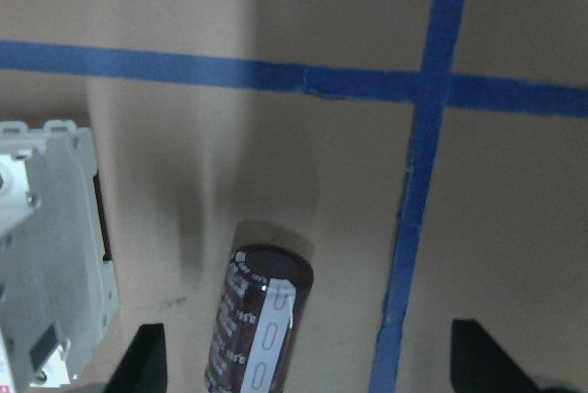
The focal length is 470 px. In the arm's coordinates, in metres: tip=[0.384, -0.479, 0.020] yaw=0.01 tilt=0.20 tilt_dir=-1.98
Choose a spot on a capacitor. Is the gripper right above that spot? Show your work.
Capacitor: pixel (256, 324)
Where the gripper would land: (304, 332)
Error right in the image ≈ -0.016 m
Error up in the image ≈ 0.006 m
Image right, in the arm's axes = (cos(yaw), sin(yaw)) = (cos(0.01), sin(0.01)) = (1.000, 0.010)
Image up, in the arm's axes = (-sin(yaw), cos(yaw)) = (-0.010, 1.000)
Move = error right × image right + error up × image up = -0.016 × (1.000, 0.010) + 0.006 × (-0.010, 1.000) = (-0.016, 0.006) m
Goal = tip + move = (0.384, -0.479) + (-0.016, 0.006) = (0.368, -0.473) m
Length of the move = √((-0.016)² + 0.006²) = 0.017 m
Lined up (within 0.02 m)? 0.017 < 0.02, so yes
